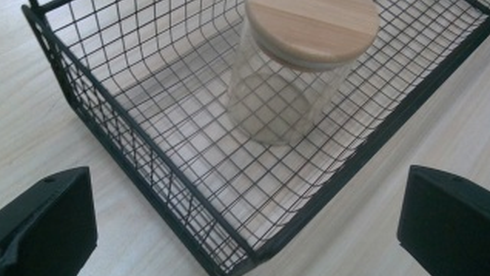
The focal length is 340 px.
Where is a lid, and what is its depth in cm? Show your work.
Position in the image: (310, 8)
Edge pixels: (250, 21), (378, 21)
Size in the image = 378 - 250 = 128 px
Physical size: about 6.4 cm
Distance from the camera = focal length * physical size / size in the image = 340 * 6.4 / 128 = 17.0 cm
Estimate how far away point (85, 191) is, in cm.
8.6
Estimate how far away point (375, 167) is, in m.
0.23
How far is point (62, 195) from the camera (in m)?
0.08
